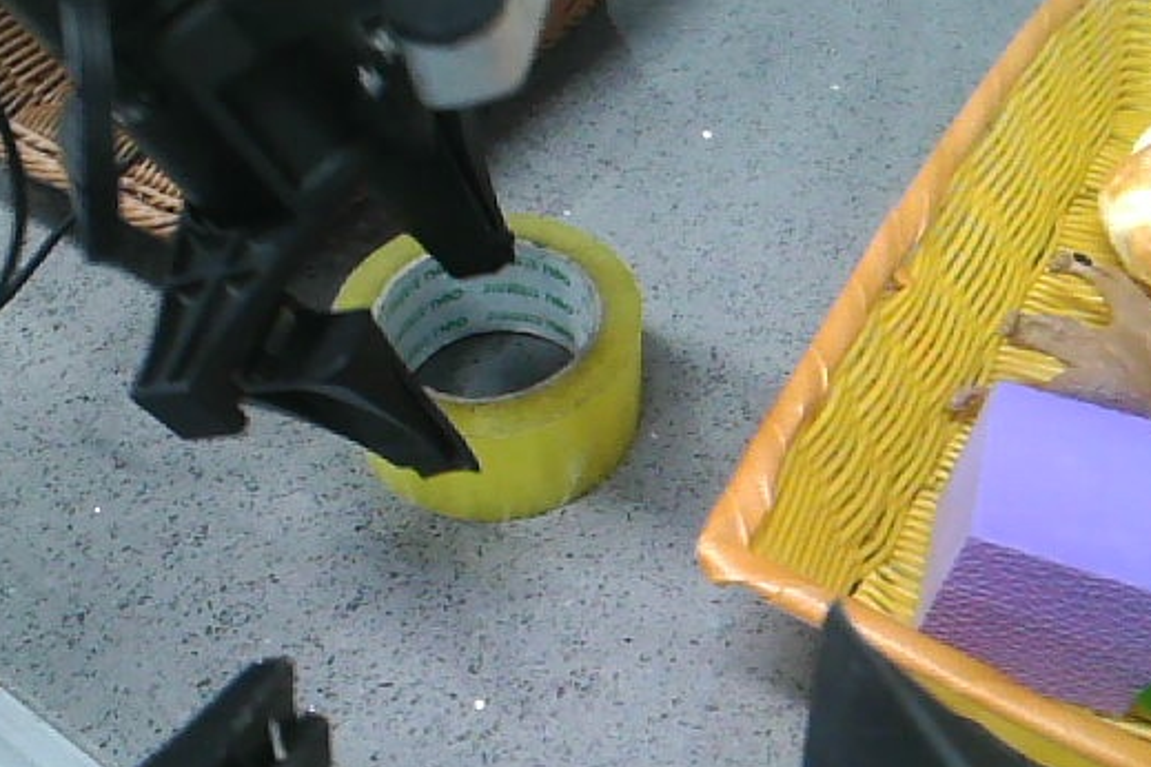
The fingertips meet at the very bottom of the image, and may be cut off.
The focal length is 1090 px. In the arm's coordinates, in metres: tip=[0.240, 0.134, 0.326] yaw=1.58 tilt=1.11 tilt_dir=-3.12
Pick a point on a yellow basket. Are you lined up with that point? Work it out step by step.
Yellow basket: pixel (823, 513)
Going straight down, the gripper lands: below the image
Error right in the image ≈ 0.074 m
Error up in the image ≈ 0.147 m
Image right, in the arm's axes = (cos(yaw), sin(yaw)) = (cos(1.58), sin(1.58)) = (-0.009, 1.000)
Image up, in the arm's axes = (-sin(yaw), cos(yaw)) = (-1.000, -0.009)
Move = error right × image right + error up × image up = 0.074 × (-0.009, 1.000) + 0.147 × (-1.000, -0.009) = (-0.148, 0.073) m
Goal = tip + move = (0.240, 0.134) + (-0.148, 0.073) = (0.092, 0.207) m
Length of the move = √((-0.148)² + 0.073²) = 0.165 m
Lined up (within 0.02 m)? 0.165 ≥ 0.02, so no
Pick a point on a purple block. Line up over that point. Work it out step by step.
Purple block: pixel (1074, 546)
Going straight down, the gripper lands: below the image
Error right in the image ≈ 0.127 m
Error up in the image ≈ 0.112 m
Image right, in the arm's axes = (cos(yaw), sin(yaw)) = (cos(1.58), sin(1.58)) = (-0.009, 1.000)
Image up, in the arm's axes = (-sin(yaw), cos(yaw)) = (-1.000, -0.009)
Move = error right × image right + error up × image up = 0.127 × (-0.009, 1.000) + 0.112 × (-1.000, -0.009) = (-0.113, 0.126) m
Goal = tip + move = (0.240, 0.134) + (-0.113, 0.126) = (0.127, 0.260) m
Length of the move = √((-0.113)² + 0.126²) = 0.169 m
Lined up already (within 0.02 m)? 0.169 ≥ 0.02, so no
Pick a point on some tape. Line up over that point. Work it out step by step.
Tape: pixel (548, 440)
Going straight down, the gripper lands: below the image
Error right in the image ≈ -0.007 m
Error up in the image ≈ 0.187 m
Image right, in the arm's axes = (cos(yaw), sin(yaw)) = (cos(1.58), sin(1.58)) = (-0.009, 1.000)
Image up, in the arm's axes = (-sin(yaw), cos(yaw)) = (-1.000, -0.009)
Move = error right × image right + error up × image up = -0.007 × (-0.009, 1.000) + 0.187 × (-1.000, -0.009) = (-0.187, -0.009) m
Goal = tip + move = (0.240, 0.134) + (-0.187, -0.009) = (0.053, 0.125) m
Length of the move = √((-0.187)² + (-0.009)²) = 0.187 m
Lined up already (within 0.02 m)? 0.187 ≥ 0.02, so no
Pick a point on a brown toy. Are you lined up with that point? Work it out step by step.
Brown toy: pixel (1118, 362)
Going straight down, the gripper lands: below the image
Error right in the image ≈ 0.181 m
Error up in the image ≈ 0.206 m
Image right, in the arm's axes = (cos(yaw), sin(yaw)) = (cos(1.58), sin(1.58)) = (-0.009, 1.000)
Image up, in the arm's axes = (-sin(yaw), cos(yaw)) = (-1.000, -0.009)
Move = error right × image right + error up × image up = 0.181 × (-0.009, 1.000) + 0.206 × (-1.000, -0.009) = (-0.208, 0.179) m
Goal = tip + move = (0.240, 0.134) + (-0.208, 0.179) = (0.032, 0.313) m
Length of the move = √((-0.208)² + 0.179²) = 0.274 m
Lined up (within 0.02 m)? 0.274 ≥ 0.02, so no
